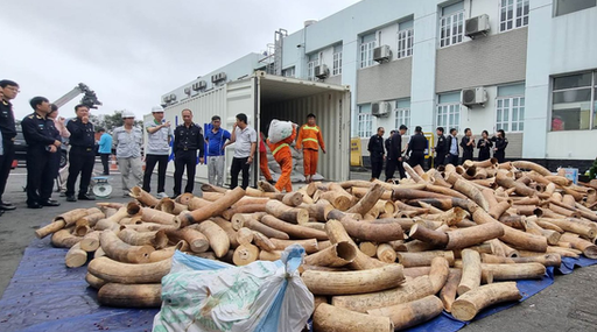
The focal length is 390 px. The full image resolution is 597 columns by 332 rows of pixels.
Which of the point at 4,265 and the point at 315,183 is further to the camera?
the point at 315,183

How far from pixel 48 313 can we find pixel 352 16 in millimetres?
20477

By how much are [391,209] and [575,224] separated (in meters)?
2.34

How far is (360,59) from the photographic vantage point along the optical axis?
20760 mm

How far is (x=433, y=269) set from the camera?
10.2 ft

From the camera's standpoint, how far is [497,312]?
279 cm

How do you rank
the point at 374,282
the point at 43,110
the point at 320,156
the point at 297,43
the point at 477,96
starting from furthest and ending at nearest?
1. the point at 297,43
2. the point at 477,96
3. the point at 320,156
4. the point at 43,110
5. the point at 374,282

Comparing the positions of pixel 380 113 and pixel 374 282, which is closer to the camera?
pixel 374 282

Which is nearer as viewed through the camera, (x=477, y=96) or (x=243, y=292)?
(x=243, y=292)

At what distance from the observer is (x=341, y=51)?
872 inches

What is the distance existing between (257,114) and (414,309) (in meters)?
6.98

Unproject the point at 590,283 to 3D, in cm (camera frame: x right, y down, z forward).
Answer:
(263, 106, 338)

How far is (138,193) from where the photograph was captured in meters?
5.37

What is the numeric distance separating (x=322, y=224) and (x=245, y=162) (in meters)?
4.49

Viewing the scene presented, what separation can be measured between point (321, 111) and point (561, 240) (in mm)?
7734

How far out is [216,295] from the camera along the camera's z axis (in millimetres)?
2001

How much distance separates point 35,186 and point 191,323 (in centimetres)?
662

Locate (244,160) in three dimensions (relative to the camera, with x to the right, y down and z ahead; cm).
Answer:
(-111, -12, 826)

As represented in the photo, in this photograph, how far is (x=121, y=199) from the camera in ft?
28.8

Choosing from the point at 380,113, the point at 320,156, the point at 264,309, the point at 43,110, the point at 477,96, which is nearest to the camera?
the point at 264,309

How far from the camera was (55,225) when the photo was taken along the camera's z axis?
15.9 ft

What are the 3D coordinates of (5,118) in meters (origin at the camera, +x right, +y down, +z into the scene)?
(-4.54, -0.74, 6.43)

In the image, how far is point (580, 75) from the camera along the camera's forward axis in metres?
12.4
